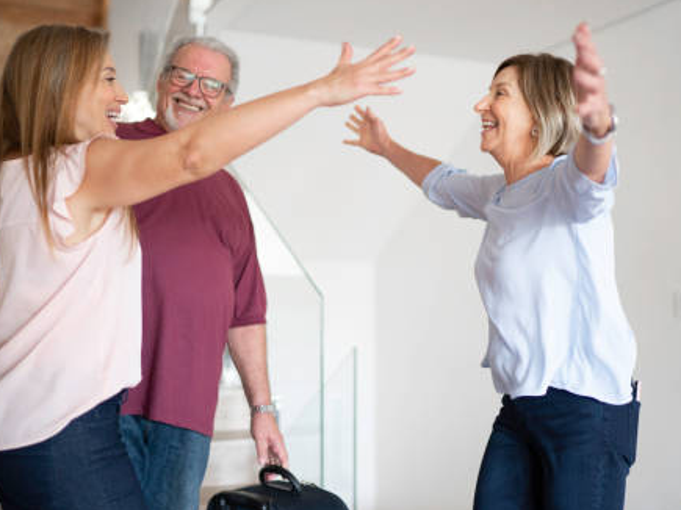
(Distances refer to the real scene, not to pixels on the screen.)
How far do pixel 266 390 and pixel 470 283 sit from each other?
359 cm

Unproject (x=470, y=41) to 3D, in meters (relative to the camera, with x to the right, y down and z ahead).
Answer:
(0.68, -1.12, 4.58)

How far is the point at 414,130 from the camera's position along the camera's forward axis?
5.18m

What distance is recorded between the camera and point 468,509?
548cm

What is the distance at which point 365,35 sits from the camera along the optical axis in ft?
14.9

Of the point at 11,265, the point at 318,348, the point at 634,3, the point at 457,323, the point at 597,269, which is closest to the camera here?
the point at 11,265

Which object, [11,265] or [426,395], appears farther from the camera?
[426,395]

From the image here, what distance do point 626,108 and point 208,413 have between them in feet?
10.2

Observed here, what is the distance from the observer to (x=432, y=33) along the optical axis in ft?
14.6

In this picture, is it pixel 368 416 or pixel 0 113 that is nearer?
pixel 0 113

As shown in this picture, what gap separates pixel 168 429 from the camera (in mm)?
1684

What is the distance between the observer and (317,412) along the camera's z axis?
3111mm

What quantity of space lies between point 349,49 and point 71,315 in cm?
57

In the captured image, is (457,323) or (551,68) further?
(457,323)

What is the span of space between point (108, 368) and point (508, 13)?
10.9 ft

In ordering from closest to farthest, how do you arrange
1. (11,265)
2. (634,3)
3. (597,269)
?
(11,265)
(597,269)
(634,3)

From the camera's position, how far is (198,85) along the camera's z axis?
1.99 meters

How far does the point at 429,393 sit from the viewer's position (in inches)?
222

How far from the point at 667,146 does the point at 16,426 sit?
3.45 meters

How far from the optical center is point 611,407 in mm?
1528

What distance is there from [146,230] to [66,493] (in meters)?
0.65

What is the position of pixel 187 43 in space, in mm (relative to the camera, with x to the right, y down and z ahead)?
(-357, -494, 2050)

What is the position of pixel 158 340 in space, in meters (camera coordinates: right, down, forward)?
(-0.35, 0.16, 1.70)
